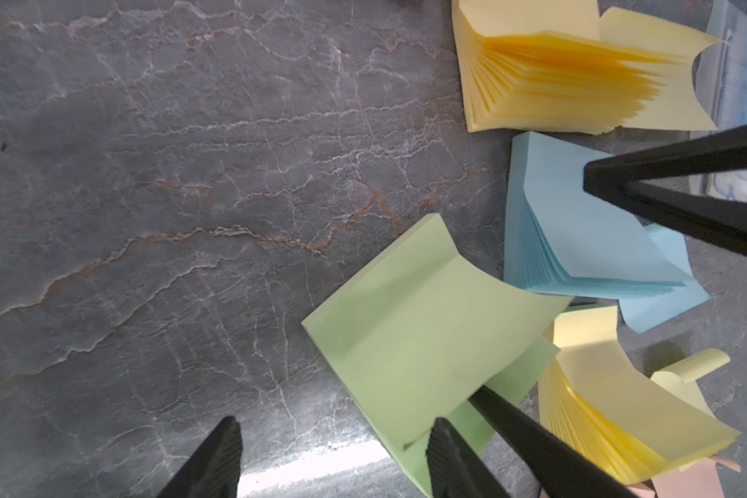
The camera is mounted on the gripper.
With respect to the gripper, is the blue page at (x=650, y=311) located on the left or on the right?
right

How much lateral travel brings the tool tip in line with the pink page at (x=689, y=490)? [metres]
right 0.229

Advance the TCP 0.2 m along its approach direction: would it remain short of the blue page at (x=650, y=311)? Return a boolean.
false

